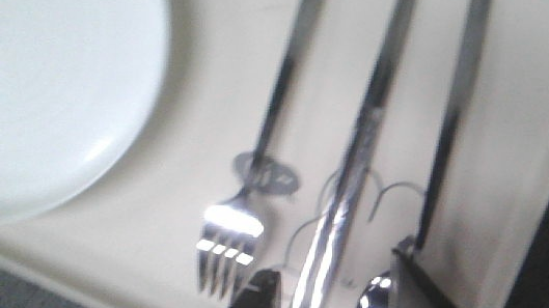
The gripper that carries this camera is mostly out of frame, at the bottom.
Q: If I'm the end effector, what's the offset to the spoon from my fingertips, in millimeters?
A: right: 49mm, up: 4mm, forward: 116mm
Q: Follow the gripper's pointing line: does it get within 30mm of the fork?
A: no
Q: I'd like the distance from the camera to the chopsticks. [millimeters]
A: about 227mm
